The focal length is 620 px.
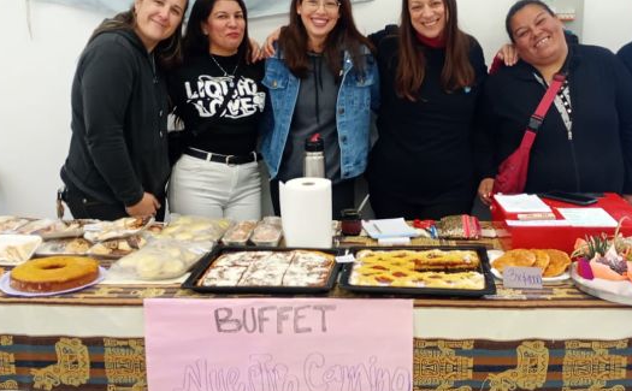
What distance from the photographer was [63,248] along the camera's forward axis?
187cm

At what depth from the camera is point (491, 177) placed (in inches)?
99.5

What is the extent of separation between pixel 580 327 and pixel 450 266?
35 centimetres

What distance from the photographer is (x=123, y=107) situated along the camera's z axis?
2.21 m

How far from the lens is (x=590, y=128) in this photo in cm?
228

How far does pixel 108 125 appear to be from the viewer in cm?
219

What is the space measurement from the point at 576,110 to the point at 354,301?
1327 mm

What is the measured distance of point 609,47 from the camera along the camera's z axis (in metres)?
2.76

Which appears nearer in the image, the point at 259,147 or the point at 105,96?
the point at 105,96

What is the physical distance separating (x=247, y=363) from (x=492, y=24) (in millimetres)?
1955

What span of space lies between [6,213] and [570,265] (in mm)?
2755

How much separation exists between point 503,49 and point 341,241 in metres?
1.14

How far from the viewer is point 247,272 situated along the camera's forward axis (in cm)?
163

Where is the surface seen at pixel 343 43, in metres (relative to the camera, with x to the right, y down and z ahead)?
(0.11, -0.59, 2.37)

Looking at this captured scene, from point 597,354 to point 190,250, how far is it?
1088 mm

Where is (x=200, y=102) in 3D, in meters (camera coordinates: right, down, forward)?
(-0.44, -0.36, 2.41)

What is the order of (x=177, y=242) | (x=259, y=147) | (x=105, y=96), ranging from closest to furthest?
(x=177, y=242) → (x=105, y=96) → (x=259, y=147)

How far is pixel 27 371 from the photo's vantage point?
1.61 m

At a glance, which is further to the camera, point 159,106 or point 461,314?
point 159,106

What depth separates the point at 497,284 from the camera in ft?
5.11

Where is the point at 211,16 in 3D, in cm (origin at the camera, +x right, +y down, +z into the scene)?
(-40, -68, 236)

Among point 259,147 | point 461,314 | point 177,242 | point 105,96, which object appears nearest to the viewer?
point 461,314

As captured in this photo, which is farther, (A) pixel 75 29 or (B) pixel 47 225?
(A) pixel 75 29
